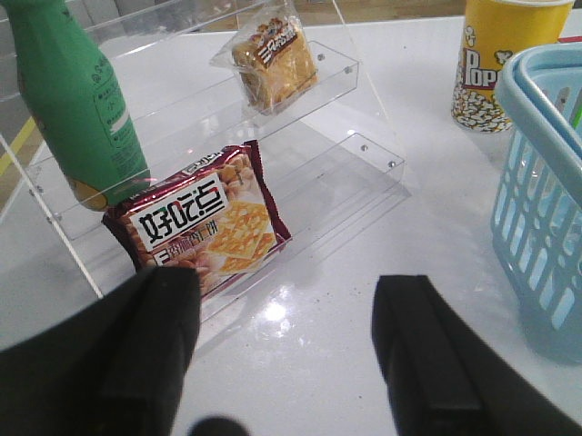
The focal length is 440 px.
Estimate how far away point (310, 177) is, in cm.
55.2
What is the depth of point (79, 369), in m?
0.072
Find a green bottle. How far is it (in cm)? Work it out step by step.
Pixel: (67, 81)
Edge pixels: (33, 114), (114, 74)
Apparent span = sqrt((114 - 33)**2 + (114 - 74)**2) = 90 px
Physical span ~ 6.2 cm
Distance from the camera = focal length * physical span / apparent span = 440 * 6.2 / 90 = 30.3 cm
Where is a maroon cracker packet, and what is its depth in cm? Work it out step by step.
Pixel: (209, 218)
Edge pixels: (135, 265), (269, 192)
Apparent span = sqrt((269 - 135)**2 + (265 - 192)**2) = 153 px
Physical span ~ 13.6 cm
Distance from the camera = focal length * physical span / apparent span = 440 * 13.6 / 153 = 39.1 cm
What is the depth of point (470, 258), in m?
0.453
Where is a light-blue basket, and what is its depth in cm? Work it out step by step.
Pixel: (536, 220)
Edge pixels: (536, 47), (536, 349)
Apparent span = 349 - 47 = 302 px
Physical span ~ 25.3 cm
Distance from the camera = focal length * physical span / apparent span = 440 * 25.3 / 302 = 36.9 cm
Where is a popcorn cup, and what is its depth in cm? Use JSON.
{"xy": [502, 27], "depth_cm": 49.1}
